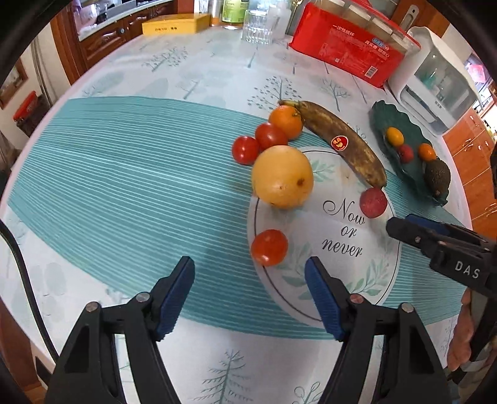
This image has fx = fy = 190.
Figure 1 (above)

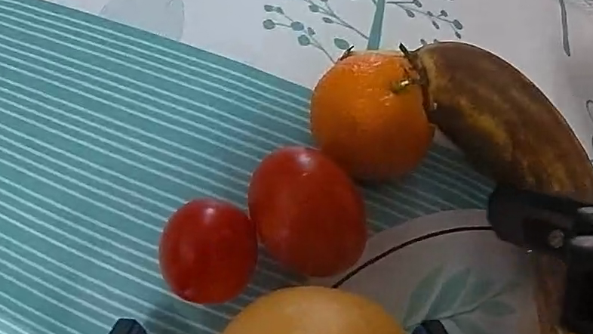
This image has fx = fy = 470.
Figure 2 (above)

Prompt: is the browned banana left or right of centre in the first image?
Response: right

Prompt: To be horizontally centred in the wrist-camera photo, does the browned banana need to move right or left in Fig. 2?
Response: left

